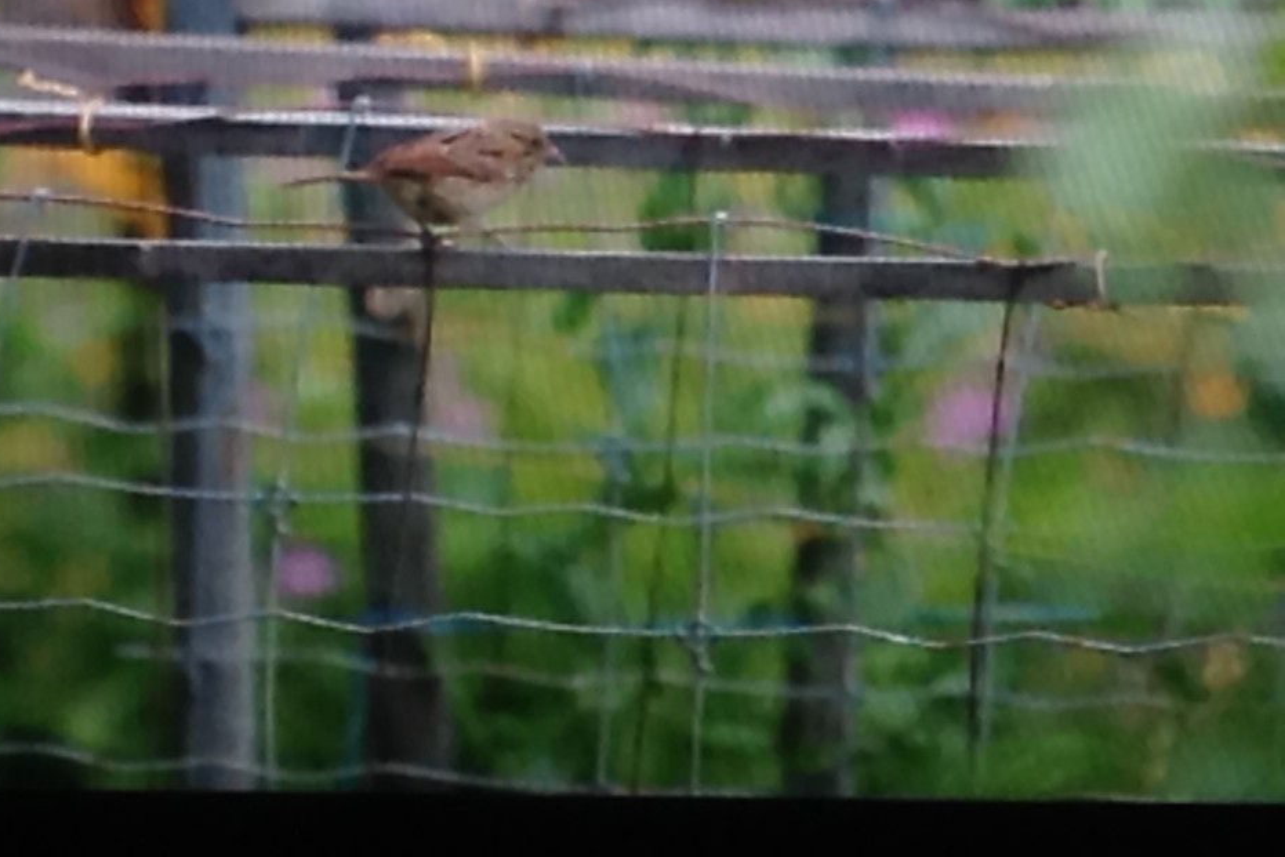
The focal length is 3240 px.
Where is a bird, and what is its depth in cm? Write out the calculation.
Location: (454, 169)
Opposite edges: (285, 185), (559, 152)
Apparent span = √((559 - 285)² + (185 - 152)²) = 276 px
Physical span ≈ 13.9 cm
Depth = focal length · physical span / apparent span = 3240 · 13.9 / 276 = 163.2 cm
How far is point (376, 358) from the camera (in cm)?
184.1
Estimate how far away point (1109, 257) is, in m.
1.585
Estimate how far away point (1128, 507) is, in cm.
164.4
